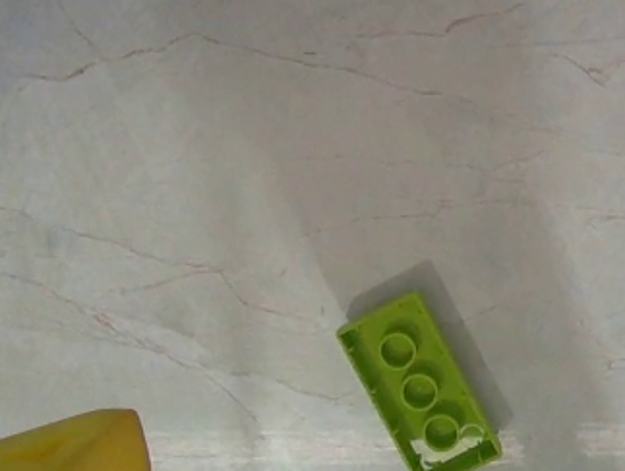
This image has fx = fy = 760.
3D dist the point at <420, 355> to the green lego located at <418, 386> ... 1.1cm
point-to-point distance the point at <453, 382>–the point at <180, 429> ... 10.4cm
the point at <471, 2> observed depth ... 25.5cm
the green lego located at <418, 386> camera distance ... 26.8cm
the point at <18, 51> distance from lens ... 28.8cm
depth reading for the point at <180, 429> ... 29.6cm
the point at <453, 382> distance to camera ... 26.5cm
